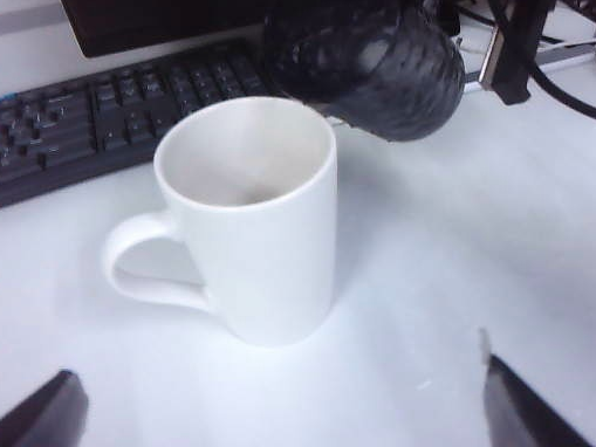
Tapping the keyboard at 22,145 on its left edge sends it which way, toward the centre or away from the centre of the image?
Toward the centre
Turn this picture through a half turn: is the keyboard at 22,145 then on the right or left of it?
Right
